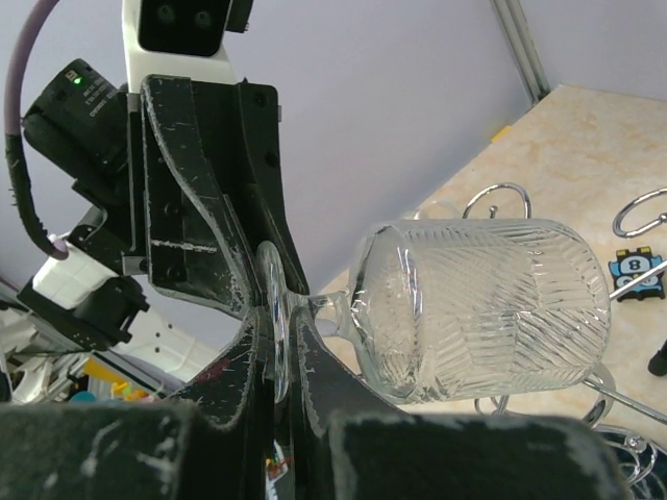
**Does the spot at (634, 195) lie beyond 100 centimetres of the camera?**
No

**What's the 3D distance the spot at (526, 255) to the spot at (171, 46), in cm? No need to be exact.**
~19 centimetres

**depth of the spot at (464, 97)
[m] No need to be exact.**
~0.93 metres

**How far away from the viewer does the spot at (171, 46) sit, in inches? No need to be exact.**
~8 inches

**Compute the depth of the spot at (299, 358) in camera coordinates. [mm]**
~97 millimetres

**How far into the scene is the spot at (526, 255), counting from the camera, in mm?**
~156 millimetres

